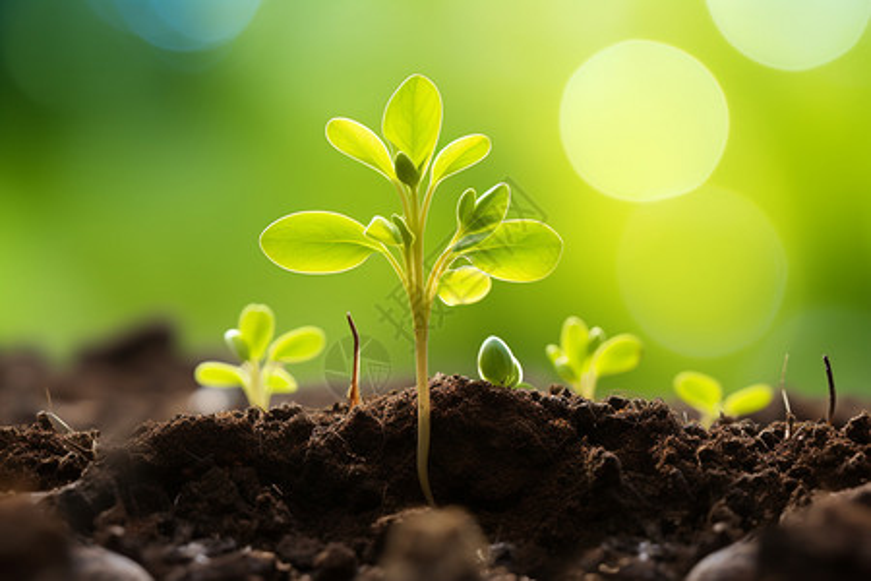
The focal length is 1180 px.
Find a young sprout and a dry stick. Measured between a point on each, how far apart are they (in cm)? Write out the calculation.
Young sprout: pixel (407, 227), depth ≈ 22.7 cm
Dry stick: pixel (357, 368), depth ≈ 25.1 cm
Gap across the image ≈ 3.1 cm
Depth gap = 25.1 − 22.7 = 2.4 cm
Straight-line distance = √(gap across the image² + depth gap²) = √(3.1² + 2.4²) = 3.9 cm
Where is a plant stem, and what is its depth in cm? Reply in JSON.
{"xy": [422, 411], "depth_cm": 22.1}
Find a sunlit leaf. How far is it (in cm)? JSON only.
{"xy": [316, 243], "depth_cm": 23.0}
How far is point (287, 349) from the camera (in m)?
0.287
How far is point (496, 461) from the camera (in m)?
0.229
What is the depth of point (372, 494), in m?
0.224
